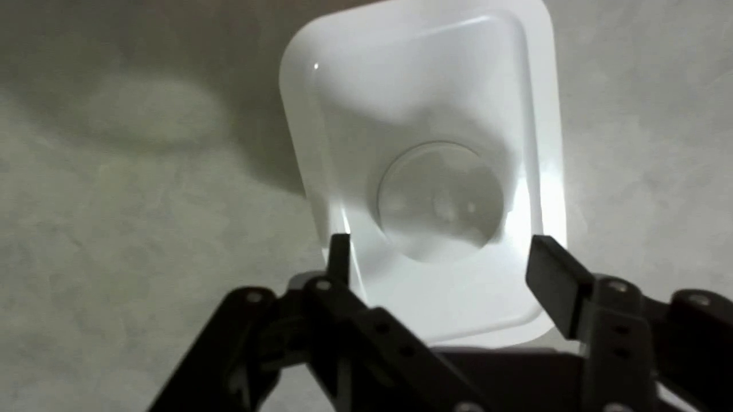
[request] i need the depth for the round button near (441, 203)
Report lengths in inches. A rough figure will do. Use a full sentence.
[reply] The range from the camera to the round button near (441, 203) is 7 in.
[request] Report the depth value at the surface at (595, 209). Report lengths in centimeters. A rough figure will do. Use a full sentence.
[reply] The camera sees the surface at (595, 209) at a depth of 36 cm.
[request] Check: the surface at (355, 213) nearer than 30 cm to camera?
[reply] yes
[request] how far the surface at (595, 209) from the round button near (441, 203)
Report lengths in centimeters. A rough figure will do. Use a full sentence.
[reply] The actual distance between the surface at (595, 209) and the round button near (441, 203) is close to 24 cm.
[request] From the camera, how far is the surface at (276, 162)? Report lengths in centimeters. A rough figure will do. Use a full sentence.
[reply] From the lens, the surface at (276, 162) is about 34 cm away.
